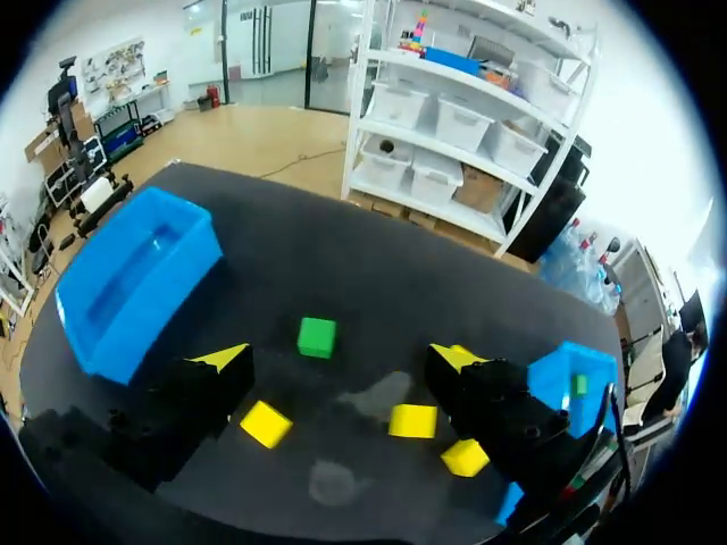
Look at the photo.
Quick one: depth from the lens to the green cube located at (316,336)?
Approximately 21 cm.
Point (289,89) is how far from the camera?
Estimated at 263 cm.
